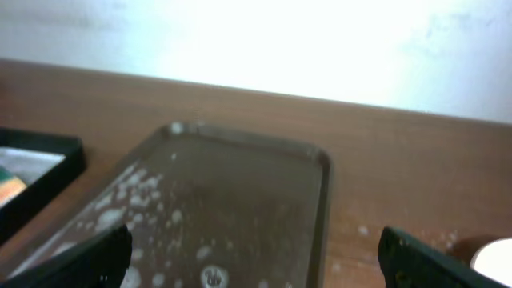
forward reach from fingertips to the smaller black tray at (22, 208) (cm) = 16.0
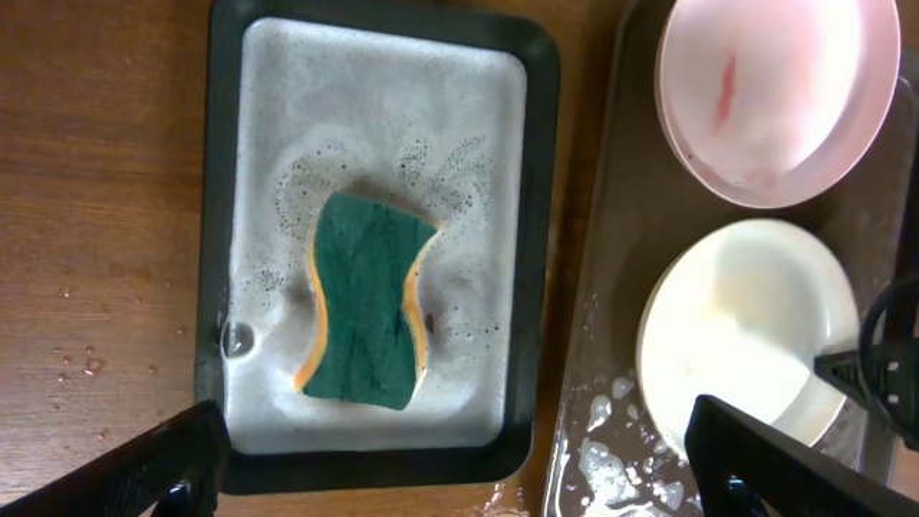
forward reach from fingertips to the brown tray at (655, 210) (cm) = 24.4
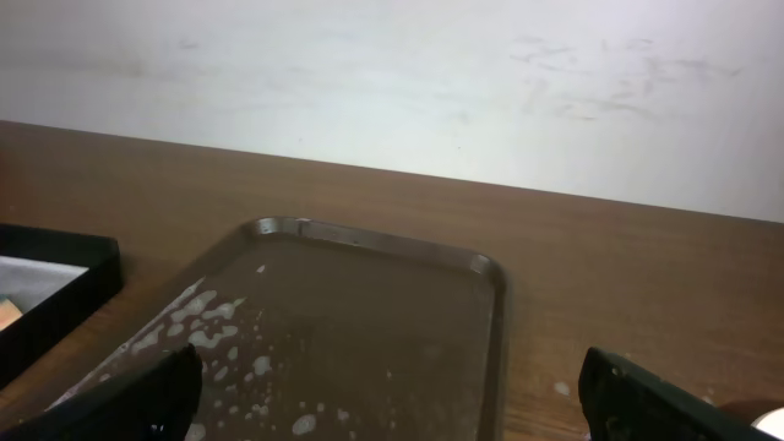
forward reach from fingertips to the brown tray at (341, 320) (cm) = 19.7
